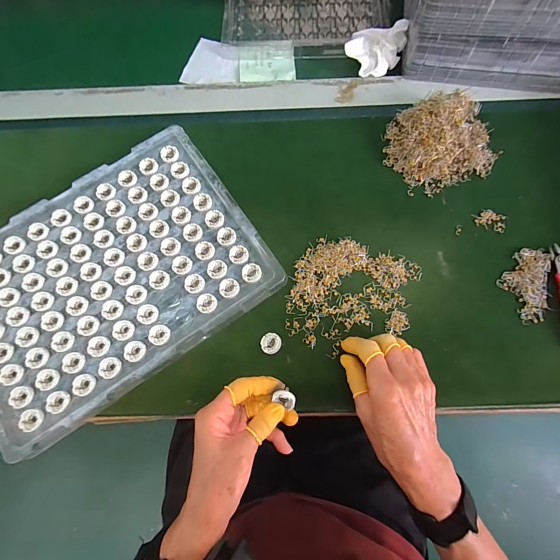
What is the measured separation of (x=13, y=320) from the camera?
33.2 centimetres

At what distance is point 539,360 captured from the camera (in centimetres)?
32.0

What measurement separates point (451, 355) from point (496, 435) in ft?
3.330

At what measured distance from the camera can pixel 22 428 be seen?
30.5 cm

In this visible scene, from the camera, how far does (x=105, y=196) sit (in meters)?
0.365

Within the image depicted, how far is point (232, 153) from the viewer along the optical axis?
386mm

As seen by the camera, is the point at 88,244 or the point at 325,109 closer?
the point at 88,244

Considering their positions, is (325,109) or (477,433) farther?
(477,433)

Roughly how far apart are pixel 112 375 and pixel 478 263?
44.0 centimetres

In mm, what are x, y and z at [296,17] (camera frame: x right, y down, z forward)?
(26, -412, 454)

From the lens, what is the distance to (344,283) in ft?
1.135

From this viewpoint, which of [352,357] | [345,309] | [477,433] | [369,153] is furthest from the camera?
[477,433]

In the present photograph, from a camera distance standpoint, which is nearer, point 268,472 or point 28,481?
point 268,472

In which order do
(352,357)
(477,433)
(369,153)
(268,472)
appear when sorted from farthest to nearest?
(477,433), (268,472), (369,153), (352,357)

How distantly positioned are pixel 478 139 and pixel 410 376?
0.310 meters

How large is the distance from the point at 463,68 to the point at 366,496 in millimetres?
613

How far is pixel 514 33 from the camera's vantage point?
34.5cm

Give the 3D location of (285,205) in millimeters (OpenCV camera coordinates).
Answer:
(7, -96, 374)

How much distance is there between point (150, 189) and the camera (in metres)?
0.368

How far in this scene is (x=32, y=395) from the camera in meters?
0.313

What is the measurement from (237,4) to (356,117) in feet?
0.934

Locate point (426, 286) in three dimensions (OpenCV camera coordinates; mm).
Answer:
(175, 8, 345)

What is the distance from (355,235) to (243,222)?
0.454ft
